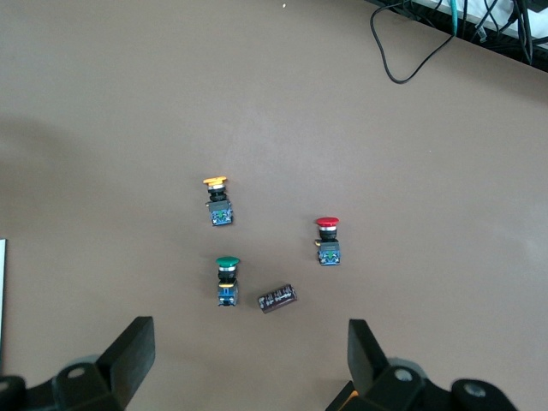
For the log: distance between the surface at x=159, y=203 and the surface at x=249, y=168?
168 mm
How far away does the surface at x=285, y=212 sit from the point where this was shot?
578 mm
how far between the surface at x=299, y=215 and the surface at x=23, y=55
547 mm
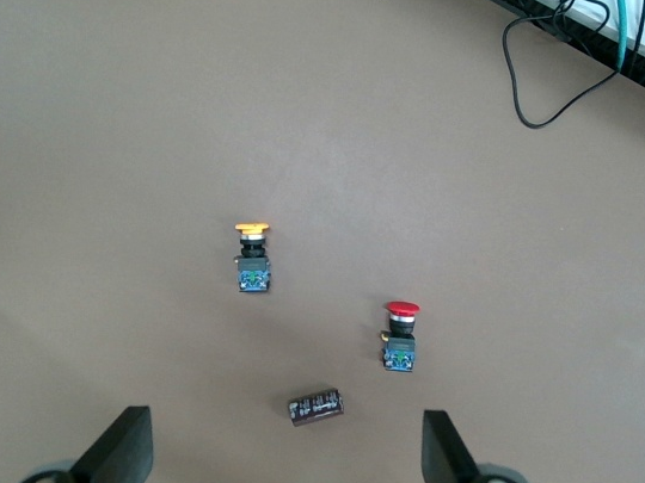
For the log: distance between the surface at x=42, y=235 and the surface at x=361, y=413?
449 mm
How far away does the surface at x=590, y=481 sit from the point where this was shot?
561 mm
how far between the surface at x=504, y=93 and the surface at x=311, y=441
486 mm
